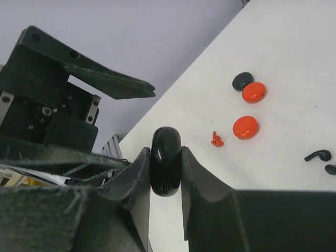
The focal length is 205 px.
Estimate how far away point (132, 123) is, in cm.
83.7
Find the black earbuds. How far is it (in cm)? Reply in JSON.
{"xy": [318, 153], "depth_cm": 28.9}
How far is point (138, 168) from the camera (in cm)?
10.1
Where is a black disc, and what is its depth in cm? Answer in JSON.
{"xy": [241, 79], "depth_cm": 47.2}
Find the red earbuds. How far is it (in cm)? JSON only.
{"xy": [216, 138], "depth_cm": 43.6}
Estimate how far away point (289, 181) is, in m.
0.30
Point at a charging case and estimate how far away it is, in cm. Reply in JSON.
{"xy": [166, 176], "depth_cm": 12.8}
